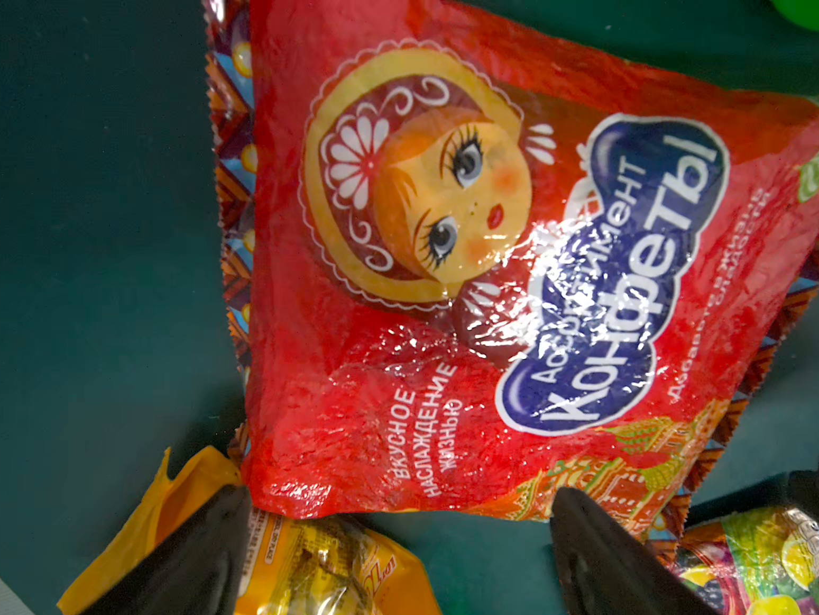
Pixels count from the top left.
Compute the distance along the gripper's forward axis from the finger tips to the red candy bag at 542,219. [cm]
Around 4.4 cm.
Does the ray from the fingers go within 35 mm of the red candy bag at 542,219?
No.
